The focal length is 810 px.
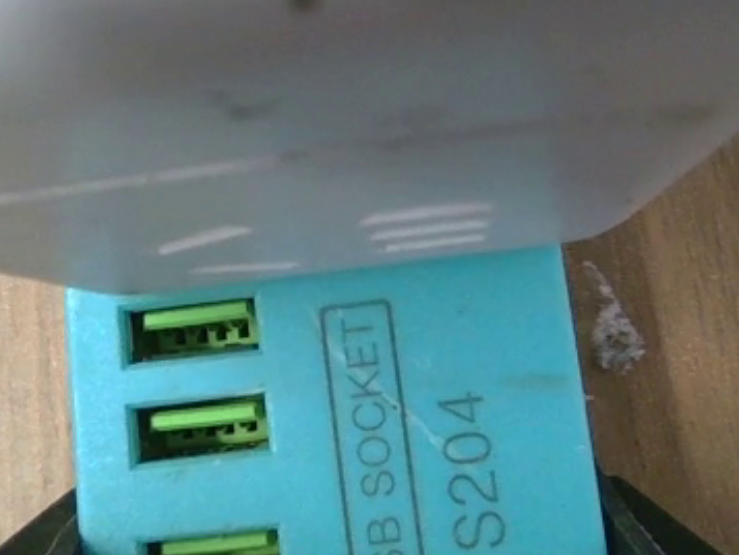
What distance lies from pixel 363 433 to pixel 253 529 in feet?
0.048

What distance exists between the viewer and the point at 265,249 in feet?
0.236

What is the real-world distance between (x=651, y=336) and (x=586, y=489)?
0.107ft

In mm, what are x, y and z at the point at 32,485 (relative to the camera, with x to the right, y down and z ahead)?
(-45, 28, 107)

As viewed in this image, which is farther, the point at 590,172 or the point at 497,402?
the point at 497,402

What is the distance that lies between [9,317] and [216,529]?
0.158 ft

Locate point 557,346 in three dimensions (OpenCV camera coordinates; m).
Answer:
(0.019, 0.007, 0.085)

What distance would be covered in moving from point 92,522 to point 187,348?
20 millimetres

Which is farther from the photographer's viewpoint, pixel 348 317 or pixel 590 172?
pixel 348 317

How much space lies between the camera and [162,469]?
0.269 ft

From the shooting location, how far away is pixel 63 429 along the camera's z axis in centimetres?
10.8

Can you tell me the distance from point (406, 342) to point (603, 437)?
0.038m

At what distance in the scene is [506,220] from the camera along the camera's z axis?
73mm

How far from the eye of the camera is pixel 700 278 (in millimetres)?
108

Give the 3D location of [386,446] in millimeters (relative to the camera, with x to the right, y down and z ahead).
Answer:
(2, 17, 82)

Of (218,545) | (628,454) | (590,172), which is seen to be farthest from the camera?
(628,454)

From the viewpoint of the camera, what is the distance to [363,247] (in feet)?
0.248

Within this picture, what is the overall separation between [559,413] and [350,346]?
0.073 feet

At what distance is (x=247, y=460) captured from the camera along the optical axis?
3.22 inches

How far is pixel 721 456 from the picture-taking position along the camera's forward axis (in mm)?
105

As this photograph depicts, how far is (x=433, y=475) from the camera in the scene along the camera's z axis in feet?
0.266

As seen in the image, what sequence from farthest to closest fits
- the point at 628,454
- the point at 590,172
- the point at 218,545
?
the point at 628,454 > the point at 218,545 > the point at 590,172

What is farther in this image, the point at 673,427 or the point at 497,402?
the point at 673,427
